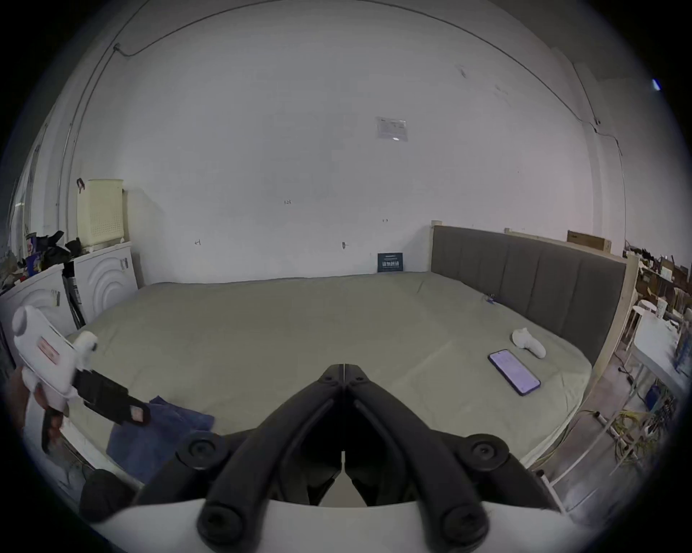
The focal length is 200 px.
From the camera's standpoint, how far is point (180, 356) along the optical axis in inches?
17.04

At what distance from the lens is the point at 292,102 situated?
0.97 meters

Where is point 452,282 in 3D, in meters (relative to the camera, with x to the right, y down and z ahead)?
(0.550, 0.026, 0.973)

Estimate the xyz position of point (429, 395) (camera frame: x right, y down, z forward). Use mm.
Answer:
(174, 246, 359)

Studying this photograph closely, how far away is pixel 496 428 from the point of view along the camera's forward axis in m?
0.24

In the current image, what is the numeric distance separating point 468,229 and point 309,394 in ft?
3.58

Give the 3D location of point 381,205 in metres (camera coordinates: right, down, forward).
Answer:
(0.226, -0.455, 1.233)

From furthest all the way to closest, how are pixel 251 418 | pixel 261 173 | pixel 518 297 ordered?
pixel 261 173, pixel 518 297, pixel 251 418

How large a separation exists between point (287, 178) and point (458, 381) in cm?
126.3

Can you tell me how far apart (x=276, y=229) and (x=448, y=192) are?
119.4cm

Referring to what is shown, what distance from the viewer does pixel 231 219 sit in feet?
3.69

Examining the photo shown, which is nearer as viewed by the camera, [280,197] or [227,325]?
[227,325]

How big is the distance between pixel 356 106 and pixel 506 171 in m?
1.34

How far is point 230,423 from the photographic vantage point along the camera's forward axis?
279 millimetres

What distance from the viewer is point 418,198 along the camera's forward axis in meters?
1.25

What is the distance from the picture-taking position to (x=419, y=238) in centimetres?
131.8

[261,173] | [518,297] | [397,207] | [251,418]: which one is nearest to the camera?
[251,418]

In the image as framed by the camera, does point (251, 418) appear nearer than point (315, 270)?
Yes

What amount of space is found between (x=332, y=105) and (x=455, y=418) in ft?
5.14

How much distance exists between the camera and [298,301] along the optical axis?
2.851 feet

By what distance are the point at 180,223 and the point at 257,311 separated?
0.98 meters

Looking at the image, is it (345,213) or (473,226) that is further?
(473,226)

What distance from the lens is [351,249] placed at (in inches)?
50.33
